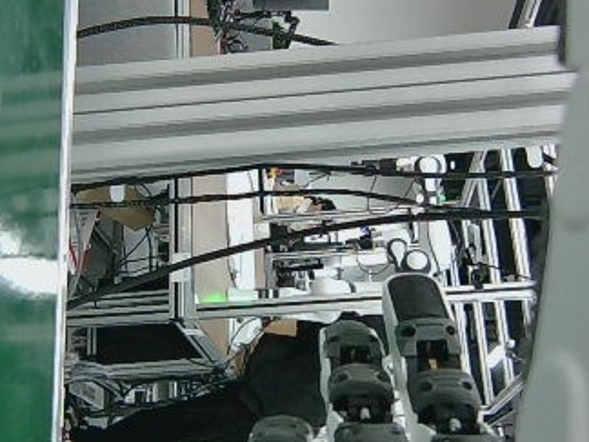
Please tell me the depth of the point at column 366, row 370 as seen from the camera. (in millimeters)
214 mm

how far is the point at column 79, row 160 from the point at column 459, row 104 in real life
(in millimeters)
210 mm

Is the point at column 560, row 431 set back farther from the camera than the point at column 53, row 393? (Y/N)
N

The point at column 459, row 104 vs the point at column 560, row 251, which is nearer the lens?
the point at column 560, row 251

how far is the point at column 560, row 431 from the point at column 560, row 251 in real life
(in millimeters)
15 mm

